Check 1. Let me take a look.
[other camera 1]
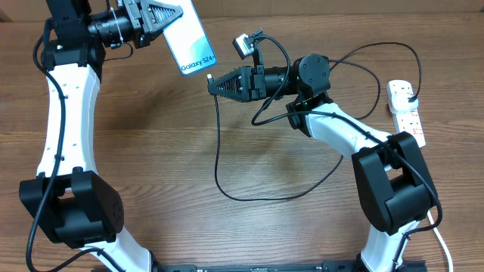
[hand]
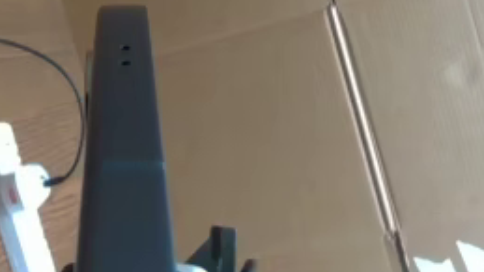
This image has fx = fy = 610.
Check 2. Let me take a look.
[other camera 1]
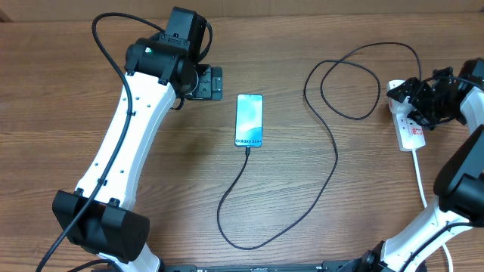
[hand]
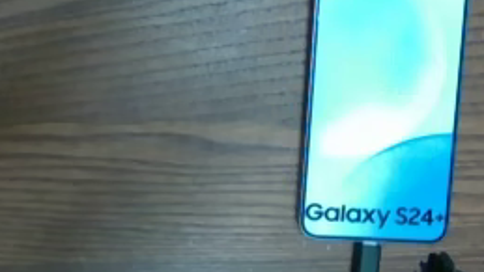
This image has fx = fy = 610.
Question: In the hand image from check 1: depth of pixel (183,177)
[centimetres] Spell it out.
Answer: One hundred eight centimetres.

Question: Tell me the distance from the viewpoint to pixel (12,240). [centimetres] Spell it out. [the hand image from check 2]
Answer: Thirty centimetres.

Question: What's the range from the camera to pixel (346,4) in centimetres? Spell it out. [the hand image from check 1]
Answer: Ninety-nine centimetres.

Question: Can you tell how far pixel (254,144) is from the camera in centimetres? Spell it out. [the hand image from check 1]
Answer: One hundred five centimetres.

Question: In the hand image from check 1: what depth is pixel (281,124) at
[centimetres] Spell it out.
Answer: One hundred four centimetres.

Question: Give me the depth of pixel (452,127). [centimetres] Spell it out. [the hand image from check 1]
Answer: One hundred one centimetres.

